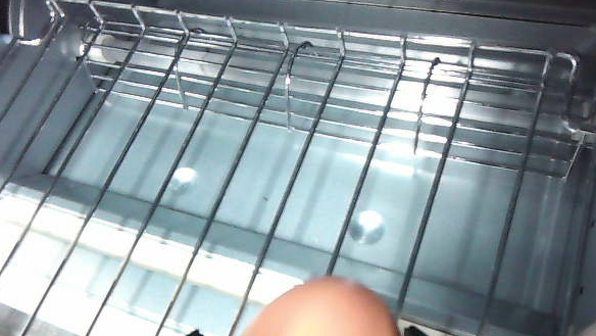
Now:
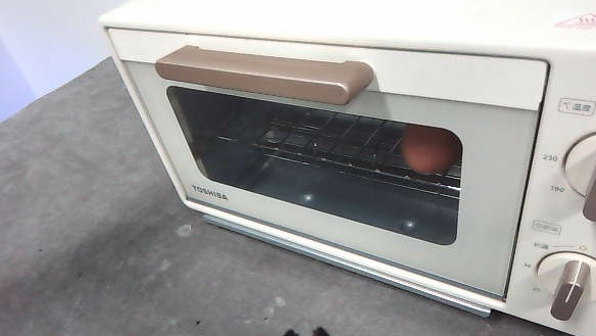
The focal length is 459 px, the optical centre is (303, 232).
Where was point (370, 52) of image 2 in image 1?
out of view
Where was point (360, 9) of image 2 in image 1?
out of view
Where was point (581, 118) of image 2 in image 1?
out of view
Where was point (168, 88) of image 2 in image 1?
out of view
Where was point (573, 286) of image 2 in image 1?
out of view
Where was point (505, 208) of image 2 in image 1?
out of view
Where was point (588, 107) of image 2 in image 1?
out of view
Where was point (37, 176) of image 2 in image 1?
out of view
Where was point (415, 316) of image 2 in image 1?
out of view
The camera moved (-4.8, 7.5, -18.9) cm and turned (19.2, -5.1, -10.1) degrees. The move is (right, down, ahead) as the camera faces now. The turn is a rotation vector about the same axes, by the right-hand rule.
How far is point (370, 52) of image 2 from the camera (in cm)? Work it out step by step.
Same point in image 1: out of view, so can't triangulate
Depth by eye ≈ 22.6 cm
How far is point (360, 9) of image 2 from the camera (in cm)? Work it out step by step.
Same point in image 1: out of view, so can't triangulate
Depth by eye ≈ 24.6 cm
